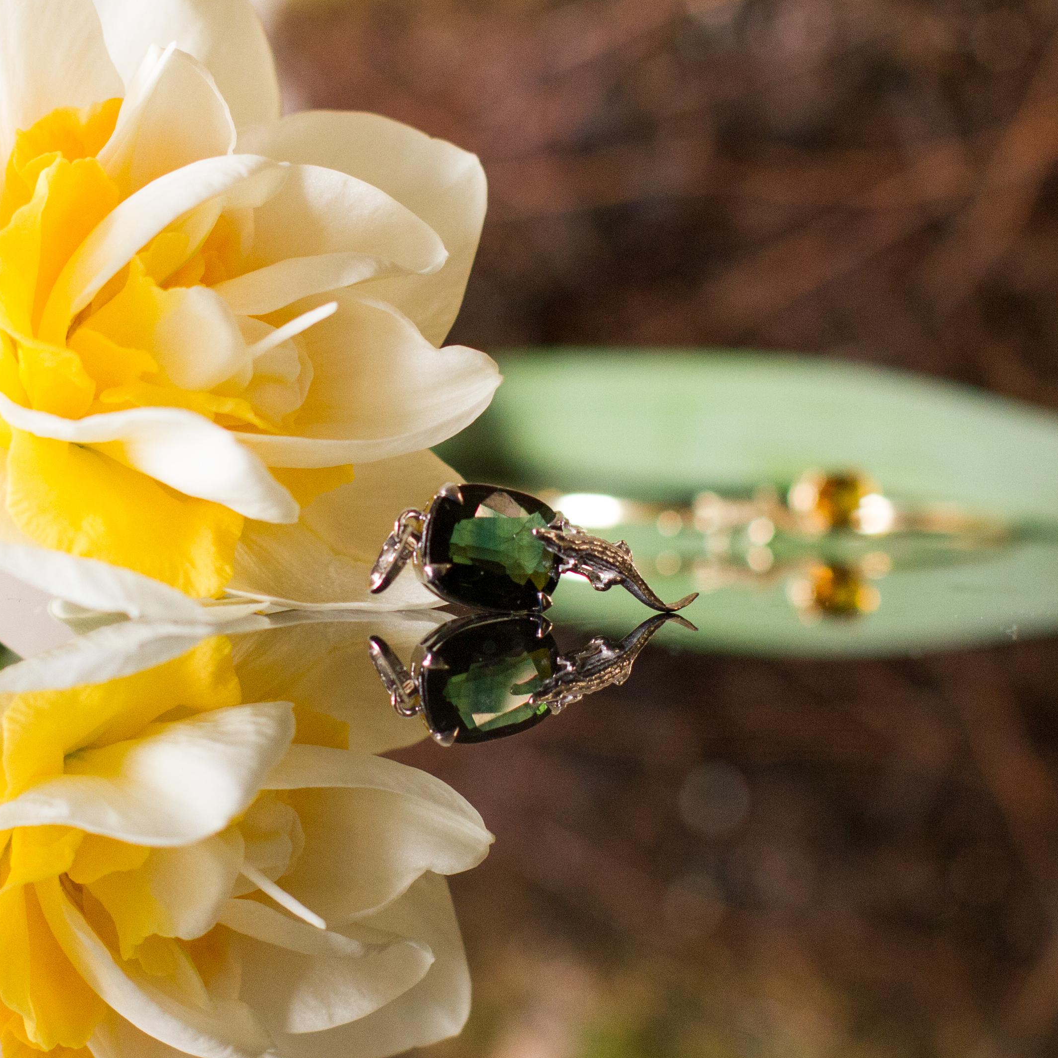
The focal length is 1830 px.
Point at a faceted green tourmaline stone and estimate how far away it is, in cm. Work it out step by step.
Position in the image: (489, 549)
Edge pixels: (429, 514), (554, 586)
Span in pixels = sqrt((554 - 429)^2 + (586 - 514)^2) = 144 px
Actual span ≈ 1.2 cm
Depth = focal length * actual span / span in pixels = 1830 * 1.2 / 144 = 15.2 cm
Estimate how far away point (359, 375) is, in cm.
14.3
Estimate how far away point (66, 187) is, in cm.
13.0
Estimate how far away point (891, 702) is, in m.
0.175
